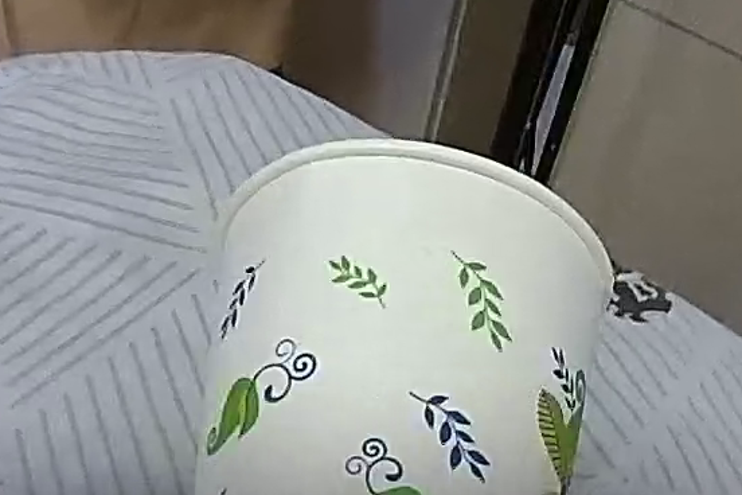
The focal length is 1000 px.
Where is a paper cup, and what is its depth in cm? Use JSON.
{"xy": [406, 297], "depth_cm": 13.0}
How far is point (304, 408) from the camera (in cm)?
12.4
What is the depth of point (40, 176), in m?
0.232
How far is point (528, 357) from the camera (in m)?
0.133
